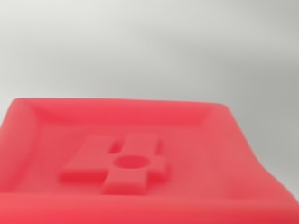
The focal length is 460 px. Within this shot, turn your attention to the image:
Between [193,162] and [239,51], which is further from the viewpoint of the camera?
[239,51]

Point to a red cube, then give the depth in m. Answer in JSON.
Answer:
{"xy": [122, 218], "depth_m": 0.069}

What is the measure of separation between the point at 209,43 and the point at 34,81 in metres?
0.100

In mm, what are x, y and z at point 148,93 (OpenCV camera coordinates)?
(-1, -11, 259)

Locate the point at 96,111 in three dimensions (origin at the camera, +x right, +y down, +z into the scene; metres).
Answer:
(-0.012, 0.000, 0.104)

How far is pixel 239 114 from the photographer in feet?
0.868

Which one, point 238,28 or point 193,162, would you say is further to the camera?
point 238,28

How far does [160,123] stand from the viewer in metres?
0.106

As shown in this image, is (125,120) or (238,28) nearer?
(125,120)

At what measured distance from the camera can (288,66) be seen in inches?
10.14

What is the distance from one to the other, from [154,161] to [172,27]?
0.173 m

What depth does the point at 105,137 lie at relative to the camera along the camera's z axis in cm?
9.7

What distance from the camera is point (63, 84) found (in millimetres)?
255

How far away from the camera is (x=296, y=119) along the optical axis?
0.267 meters

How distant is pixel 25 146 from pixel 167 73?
0.566 ft

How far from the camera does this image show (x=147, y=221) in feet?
0.228

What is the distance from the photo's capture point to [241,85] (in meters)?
0.260
